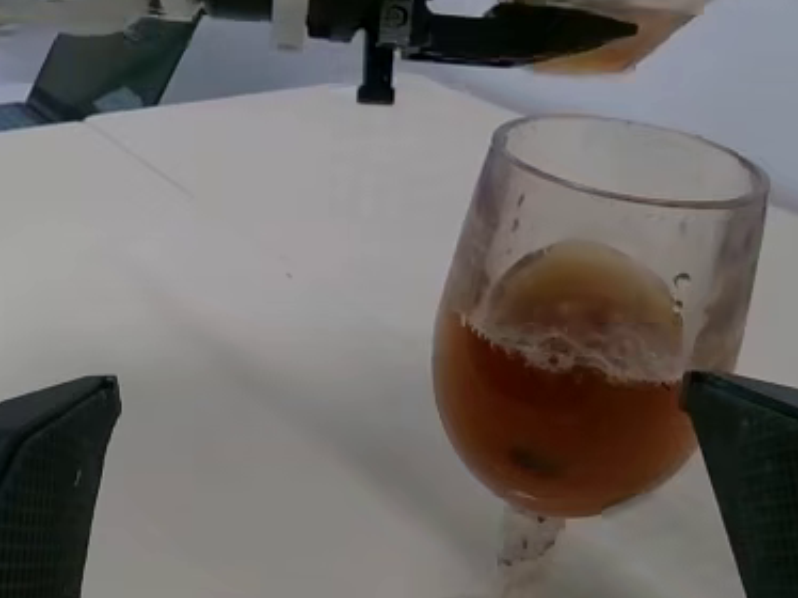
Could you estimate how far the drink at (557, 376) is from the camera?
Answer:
~0.18 meters.
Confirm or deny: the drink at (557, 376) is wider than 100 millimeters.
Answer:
No.
